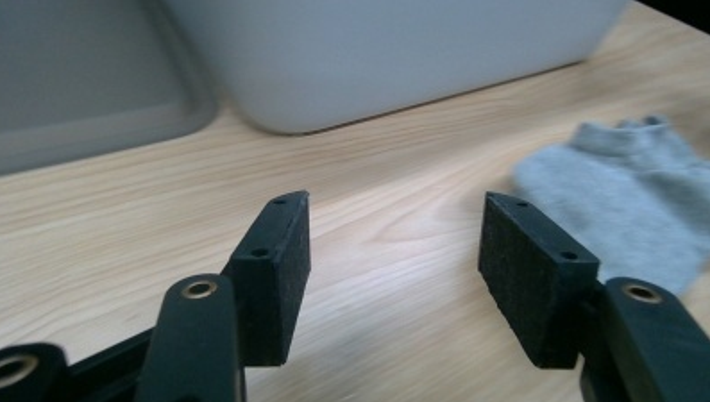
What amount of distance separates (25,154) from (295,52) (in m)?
0.12

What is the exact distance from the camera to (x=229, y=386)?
0.157 ft

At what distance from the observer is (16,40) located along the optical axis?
0.20m

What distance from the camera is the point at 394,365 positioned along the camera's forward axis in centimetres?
12.3

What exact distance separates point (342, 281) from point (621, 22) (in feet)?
1.42

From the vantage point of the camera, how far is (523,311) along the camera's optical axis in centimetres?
8.1

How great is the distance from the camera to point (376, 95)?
19.6 cm

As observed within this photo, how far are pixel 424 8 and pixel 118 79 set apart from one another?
0.501 feet

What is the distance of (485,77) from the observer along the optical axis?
0.24 metres

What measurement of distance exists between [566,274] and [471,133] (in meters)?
0.16

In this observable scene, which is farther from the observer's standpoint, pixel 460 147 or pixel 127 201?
pixel 460 147

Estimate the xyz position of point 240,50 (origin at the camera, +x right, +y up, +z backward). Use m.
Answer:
(-0.047, 0.062, -0.160)

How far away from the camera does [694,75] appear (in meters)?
0.33

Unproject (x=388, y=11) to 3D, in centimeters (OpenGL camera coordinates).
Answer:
(1.4, 7.9, -16.0)

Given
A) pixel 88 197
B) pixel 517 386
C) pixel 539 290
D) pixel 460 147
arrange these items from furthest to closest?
pixel 460 147, pixel 88 197, pixel 517 386, pixel 539 290

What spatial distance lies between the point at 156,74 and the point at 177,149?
0.191 ft

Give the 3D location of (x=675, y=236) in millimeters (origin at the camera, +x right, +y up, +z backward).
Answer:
(138, -15, -164)

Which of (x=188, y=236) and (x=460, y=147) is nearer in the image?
(x=188, y=236)

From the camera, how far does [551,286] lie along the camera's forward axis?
0.07m

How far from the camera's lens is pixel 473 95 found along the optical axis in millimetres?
244

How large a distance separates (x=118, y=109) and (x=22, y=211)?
62 mm

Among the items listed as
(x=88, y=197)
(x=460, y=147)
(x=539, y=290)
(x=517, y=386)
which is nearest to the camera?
(x=539, y=290)

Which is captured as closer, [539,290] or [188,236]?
[539,290]
